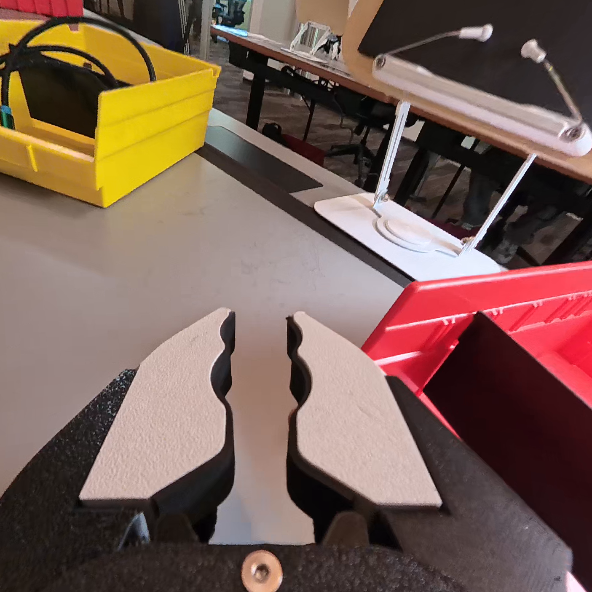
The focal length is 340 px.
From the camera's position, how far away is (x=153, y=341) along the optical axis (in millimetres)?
228

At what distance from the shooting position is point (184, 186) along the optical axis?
431mm

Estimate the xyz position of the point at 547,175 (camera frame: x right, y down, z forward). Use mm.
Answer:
(900, -415, 1406)

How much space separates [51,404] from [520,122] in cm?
41.5

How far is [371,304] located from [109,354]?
9.36 inches

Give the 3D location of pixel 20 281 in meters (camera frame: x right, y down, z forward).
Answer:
(-0.205, -0.009, 0.234)

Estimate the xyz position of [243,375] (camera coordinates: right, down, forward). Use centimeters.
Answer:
(-3.8, 5.7, 22.7)

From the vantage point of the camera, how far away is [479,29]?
0.35 metres

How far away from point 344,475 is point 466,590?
2.4cm

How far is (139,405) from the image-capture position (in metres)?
0.08

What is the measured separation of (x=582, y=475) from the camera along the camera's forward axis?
0.17 meters

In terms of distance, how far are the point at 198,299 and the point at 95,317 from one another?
0.256 feet

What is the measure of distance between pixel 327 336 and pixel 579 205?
1.61 metres

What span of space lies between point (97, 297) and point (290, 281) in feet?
0.56

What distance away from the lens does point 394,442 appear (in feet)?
0.24

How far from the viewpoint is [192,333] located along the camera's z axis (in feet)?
0.35

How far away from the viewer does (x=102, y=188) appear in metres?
0.32

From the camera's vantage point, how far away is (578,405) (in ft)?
0.57
